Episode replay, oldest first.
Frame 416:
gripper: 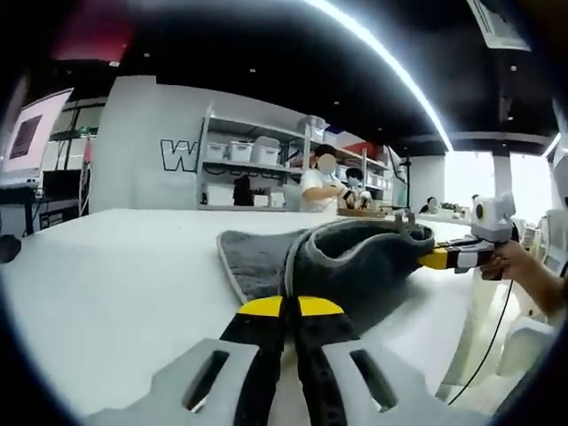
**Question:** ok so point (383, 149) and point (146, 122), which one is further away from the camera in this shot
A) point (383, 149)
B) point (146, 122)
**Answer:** A)

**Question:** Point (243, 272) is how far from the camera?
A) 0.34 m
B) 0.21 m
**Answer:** B)

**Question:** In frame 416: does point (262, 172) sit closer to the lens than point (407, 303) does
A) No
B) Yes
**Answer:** A)

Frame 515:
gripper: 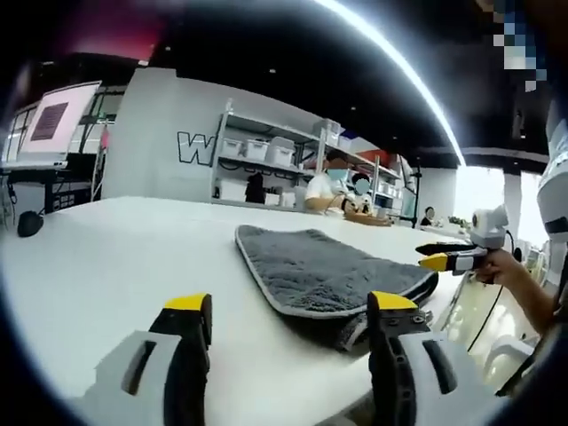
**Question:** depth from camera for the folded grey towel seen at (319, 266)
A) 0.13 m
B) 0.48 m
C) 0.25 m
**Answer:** C)

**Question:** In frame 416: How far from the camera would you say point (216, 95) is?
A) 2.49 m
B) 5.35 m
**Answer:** A)

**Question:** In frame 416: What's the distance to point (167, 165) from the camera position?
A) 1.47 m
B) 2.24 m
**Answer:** B)

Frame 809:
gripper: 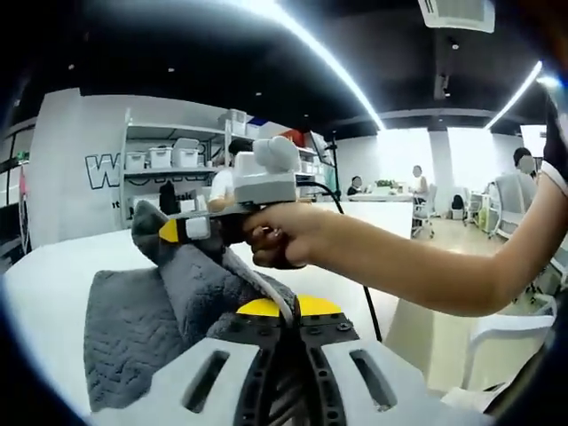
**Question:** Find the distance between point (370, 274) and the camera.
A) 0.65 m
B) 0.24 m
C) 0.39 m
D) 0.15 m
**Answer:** D)

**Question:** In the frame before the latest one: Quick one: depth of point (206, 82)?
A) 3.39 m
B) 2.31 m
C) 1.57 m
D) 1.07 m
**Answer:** B)

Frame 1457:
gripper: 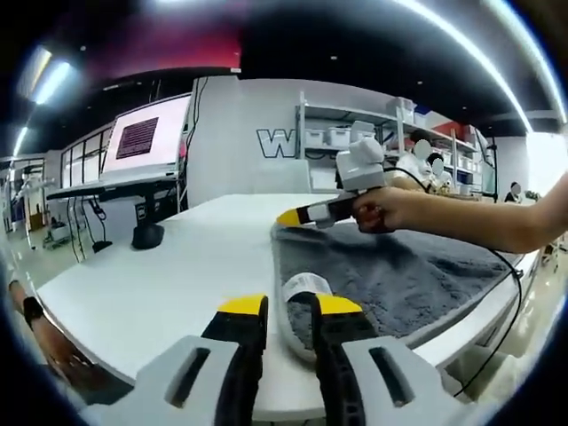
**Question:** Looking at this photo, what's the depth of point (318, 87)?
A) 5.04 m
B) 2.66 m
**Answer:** B)

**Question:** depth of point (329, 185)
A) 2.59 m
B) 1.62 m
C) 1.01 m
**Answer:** A)

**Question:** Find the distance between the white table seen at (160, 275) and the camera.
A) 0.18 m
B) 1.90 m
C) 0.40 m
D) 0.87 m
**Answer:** A)

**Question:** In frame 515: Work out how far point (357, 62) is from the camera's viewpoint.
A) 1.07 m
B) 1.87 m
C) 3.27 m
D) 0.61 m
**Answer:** B)

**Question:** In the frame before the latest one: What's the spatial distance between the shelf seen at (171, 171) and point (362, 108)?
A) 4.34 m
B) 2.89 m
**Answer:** A)

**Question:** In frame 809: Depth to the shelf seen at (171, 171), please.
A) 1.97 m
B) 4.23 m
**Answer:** A)

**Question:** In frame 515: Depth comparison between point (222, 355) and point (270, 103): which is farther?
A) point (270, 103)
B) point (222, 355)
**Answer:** A)

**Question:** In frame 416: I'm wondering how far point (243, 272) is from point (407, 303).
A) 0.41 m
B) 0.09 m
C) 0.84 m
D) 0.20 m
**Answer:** D)

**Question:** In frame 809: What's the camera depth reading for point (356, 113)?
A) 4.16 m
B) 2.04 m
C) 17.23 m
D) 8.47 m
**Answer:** A)

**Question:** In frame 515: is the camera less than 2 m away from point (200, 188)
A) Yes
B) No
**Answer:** A)

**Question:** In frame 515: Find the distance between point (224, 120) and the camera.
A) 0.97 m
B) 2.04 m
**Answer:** B)

